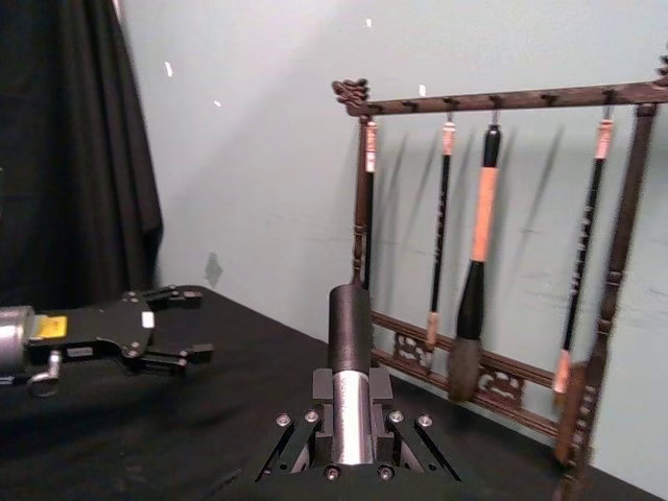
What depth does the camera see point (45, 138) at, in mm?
844
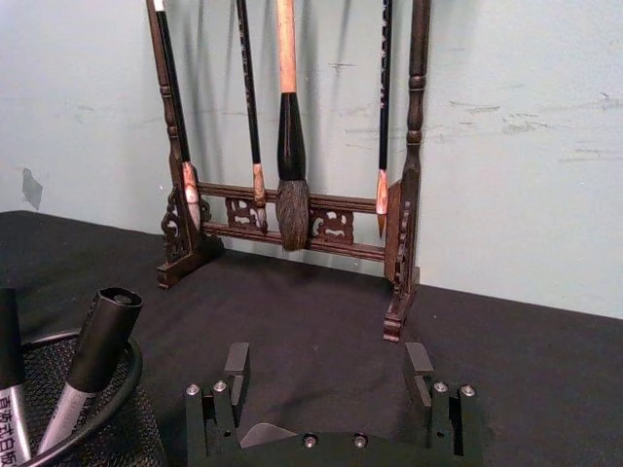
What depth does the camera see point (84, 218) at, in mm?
649
